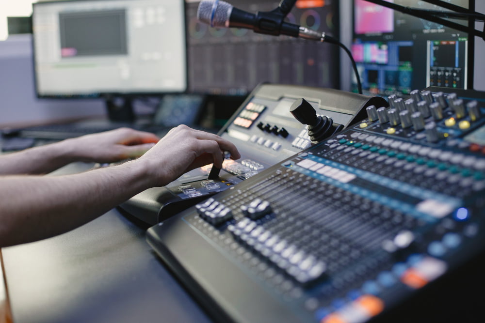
Q1. Please report the distance between the lens and the joystick. [mm] Leave out the unit.
A1. 1084

